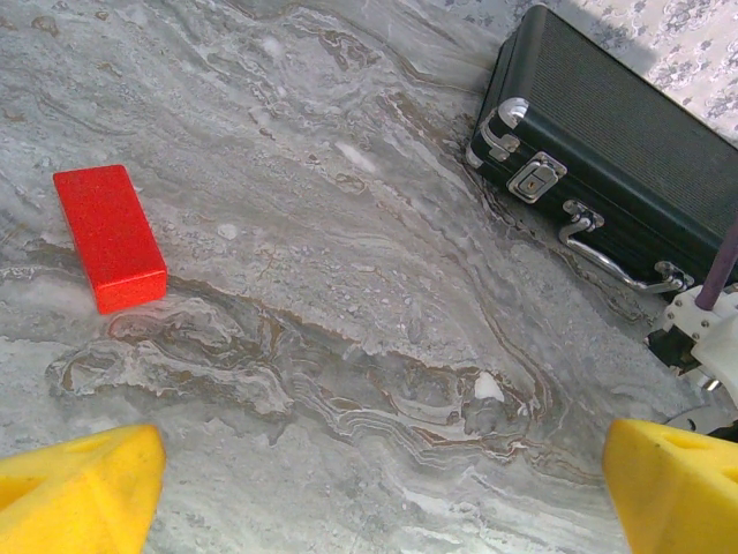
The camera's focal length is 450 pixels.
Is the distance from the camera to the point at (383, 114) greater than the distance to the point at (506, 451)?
Yes
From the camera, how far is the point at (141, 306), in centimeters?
21.5 cm
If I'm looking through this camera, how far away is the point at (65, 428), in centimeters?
18.1 cm
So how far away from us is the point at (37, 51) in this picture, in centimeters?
25.6 cm
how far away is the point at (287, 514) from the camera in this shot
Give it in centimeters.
20.1 cm
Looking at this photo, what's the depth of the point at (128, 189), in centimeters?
20.8 cm
